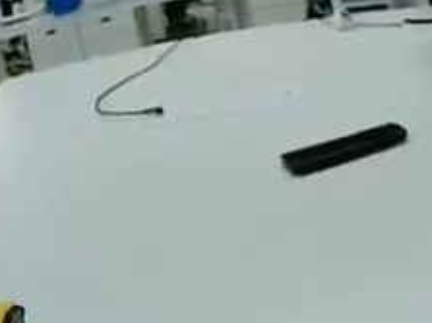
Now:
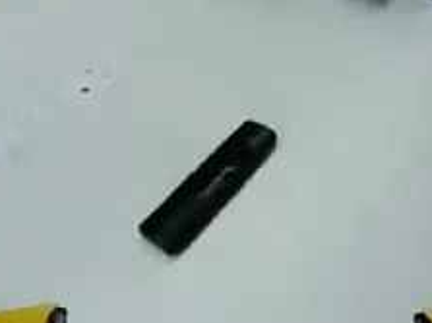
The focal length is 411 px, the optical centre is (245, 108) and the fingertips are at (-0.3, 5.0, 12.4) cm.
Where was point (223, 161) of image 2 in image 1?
[362, 138]
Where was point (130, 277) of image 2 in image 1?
[261, 180]
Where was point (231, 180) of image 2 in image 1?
[362, 149]
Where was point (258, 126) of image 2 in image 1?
[398, 127]
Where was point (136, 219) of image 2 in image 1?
[282, 152]
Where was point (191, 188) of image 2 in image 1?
[330, 146]
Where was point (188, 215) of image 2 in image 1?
[321, 159]
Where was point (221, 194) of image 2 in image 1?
[351, 154]
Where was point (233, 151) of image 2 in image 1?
[372, 135]
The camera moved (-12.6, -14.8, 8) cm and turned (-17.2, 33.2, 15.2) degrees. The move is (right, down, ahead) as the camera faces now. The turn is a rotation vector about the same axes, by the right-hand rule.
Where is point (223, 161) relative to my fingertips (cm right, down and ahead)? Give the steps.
Match in image 1: (362, 138)
Lens distortion: small
With the camera's turn undone = (362, 138) rotated by (17.2, -33.2, -15.2) degrees = (104, 11)
Disparity in y = 11 - 161 = -150 px
Pixels from centre = 11 - 108 = -97 px
Depth = (focal length * move down - pixels from centre * move ahead) / disparity = (411 * (-14.8) - (-97) * 8) / (-150) = (-6082.8 - (-776)) / (-150) = -5306.8 / (-150) = 35.4 cm
Right of the camera = (x - centre x) * depth / focal length = (223 - 245) * 35.4 / 411 = -1.9 cm
Down from the camera = (y - centre y) * depth / focal length = (161 - 108) * 35.4 / 411 = 4.6 cm
Offset = (right, down, depth) - fingertips = (-1.9, 4.6, 35.4) - (-0.3, 5.0, 12.4) = (-1.6, -0.4, 23.0) cm
Would the fingertips close on that exact spot? no
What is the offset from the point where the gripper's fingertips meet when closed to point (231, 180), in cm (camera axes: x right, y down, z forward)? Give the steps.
Match in image 1: (362, 149)
Lens distortion: small
With the camera's turn undone = (362, 149) rotated by (17.2, -33.2, -15.2) degrees = (107, 22)
Disparity in y = 22 - 180 = -158 px
Pixels from centre = 22 - 108 = -86 px
Depth = (focal length * move down - pixels from centre * move ahead) / disparity = (411 * (-14.8) - (-86) * 8) / (-158) = (-6082.8 - (-688)) / (-158) = -5394.8 / (-158) = 34.1 cm
Right of the camera = (x - centre x) * depth / focal length = (231 - 245) * 34.1 / 411 = -1.2 cm
Down from the camera = (y - centre y) * depth / focal length = (180 - 108) * 34.1 / 411 = 6.0 cm
Offset = (right, down, depth) - fingertips = (-1.2, 6.0, 34.1) - (-0.3, 5.0, 12.4) = (-0.9, 1.0, 21.7) cm
Would the fingertips close on that exact spot? no
